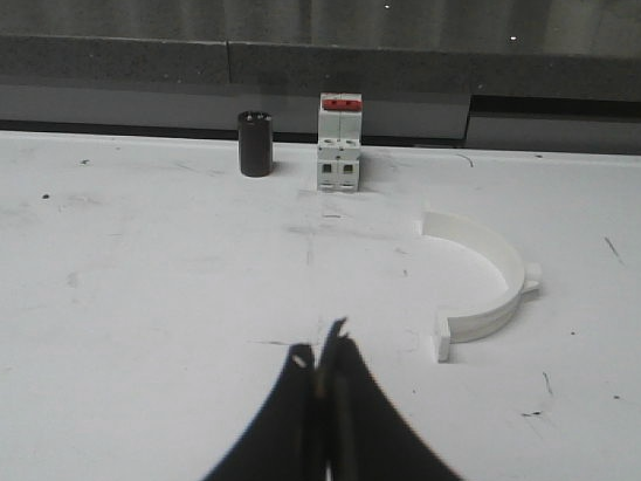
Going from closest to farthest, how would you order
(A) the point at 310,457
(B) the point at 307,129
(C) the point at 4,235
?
(A) the point at 310,457 < (C) the point at 4,235 < (B) the point at 307,129

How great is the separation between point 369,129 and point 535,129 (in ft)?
0.525

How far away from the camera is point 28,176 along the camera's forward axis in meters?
0.502

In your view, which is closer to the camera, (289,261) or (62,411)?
(62,411)

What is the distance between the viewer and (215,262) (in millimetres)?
406

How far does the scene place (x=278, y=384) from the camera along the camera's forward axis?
95 mm

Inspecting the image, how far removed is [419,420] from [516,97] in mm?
370

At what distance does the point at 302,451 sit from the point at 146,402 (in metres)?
0.251

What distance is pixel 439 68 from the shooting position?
1.692 ft

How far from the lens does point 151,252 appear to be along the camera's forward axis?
41.4 centimetres

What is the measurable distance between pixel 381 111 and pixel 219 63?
0.161 meters

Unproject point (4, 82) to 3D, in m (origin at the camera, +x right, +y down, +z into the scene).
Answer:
(-0.302, -0.151, 0.549)

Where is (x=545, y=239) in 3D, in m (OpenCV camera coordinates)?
(0.172, -0.001, 0.444)

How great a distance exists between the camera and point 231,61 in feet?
1.722

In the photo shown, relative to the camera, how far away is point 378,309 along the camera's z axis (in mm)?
370

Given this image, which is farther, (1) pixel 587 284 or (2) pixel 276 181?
(2) pixel 276 181

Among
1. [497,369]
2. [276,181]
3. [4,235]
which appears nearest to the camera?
[497,369]

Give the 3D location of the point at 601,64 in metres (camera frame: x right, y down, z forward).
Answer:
(0.244, -0.152, 0.504)

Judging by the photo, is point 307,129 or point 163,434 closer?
point 163,434

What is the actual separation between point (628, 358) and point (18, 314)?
0.365 metres

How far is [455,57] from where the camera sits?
0.509 meters

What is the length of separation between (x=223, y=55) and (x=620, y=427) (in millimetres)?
419

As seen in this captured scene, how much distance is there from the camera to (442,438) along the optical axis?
29.2cm
